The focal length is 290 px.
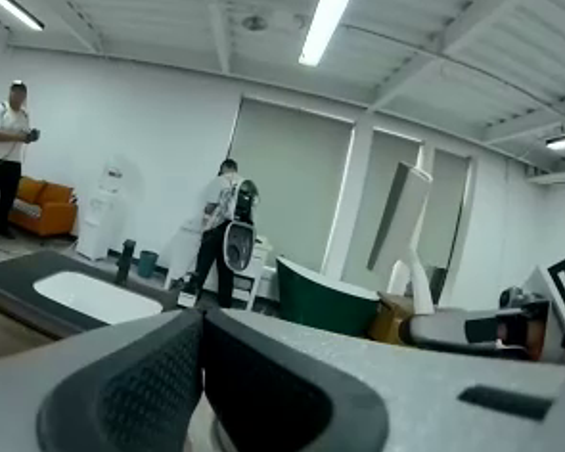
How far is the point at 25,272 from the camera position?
0.77 meters

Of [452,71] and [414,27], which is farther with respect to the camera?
[452,71]

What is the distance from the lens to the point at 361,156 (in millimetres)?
3688

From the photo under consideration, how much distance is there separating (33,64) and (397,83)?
4980 millimetres

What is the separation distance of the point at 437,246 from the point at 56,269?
14.095ft

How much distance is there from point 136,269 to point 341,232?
99.57 inches

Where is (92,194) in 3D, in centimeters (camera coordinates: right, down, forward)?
(-219.1, -31.1, 288.7)

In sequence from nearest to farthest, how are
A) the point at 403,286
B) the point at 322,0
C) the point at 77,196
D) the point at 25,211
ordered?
1. the point at 322,0
2. the point at 25,211
3. the point at 77,196
4. the point at 403,286

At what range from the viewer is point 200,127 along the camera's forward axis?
3.38m

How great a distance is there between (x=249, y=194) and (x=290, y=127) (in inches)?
54.64

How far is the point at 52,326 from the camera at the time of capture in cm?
64.9

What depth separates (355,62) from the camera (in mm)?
2796

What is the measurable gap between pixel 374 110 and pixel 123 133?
3.25 metres

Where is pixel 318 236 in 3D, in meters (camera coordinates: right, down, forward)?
(0.459, 0.135, 3.802)

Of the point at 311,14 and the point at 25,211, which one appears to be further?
the point at 25,211

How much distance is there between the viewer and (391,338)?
9.426 ft

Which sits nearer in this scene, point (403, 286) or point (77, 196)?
point (77, 196)

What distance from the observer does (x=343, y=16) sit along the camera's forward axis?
81.11 inches

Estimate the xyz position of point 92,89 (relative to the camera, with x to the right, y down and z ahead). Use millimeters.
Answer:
(-2518, -1840, 3053)

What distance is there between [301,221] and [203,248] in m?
1.43

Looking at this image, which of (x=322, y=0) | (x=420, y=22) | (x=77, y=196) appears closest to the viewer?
(x=322, y=0)

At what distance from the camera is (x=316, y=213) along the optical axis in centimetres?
377.1

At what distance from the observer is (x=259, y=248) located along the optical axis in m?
3.08
